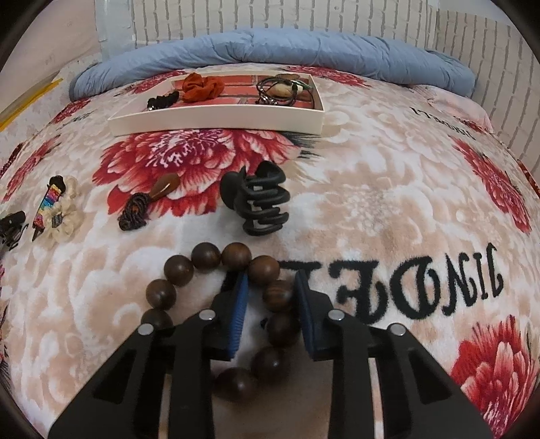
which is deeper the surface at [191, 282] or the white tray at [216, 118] The white tray at [216, 118].
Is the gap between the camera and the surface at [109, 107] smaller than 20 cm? No.
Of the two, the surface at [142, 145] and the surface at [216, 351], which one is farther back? The surface at [142, 145].
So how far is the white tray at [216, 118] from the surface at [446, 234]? About 28.8 cm.
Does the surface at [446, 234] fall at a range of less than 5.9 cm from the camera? No.
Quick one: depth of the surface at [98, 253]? About 12.8 cm.
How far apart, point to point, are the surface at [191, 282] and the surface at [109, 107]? About 59.0 cm.
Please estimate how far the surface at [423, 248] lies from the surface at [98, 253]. About 26.6 cm.
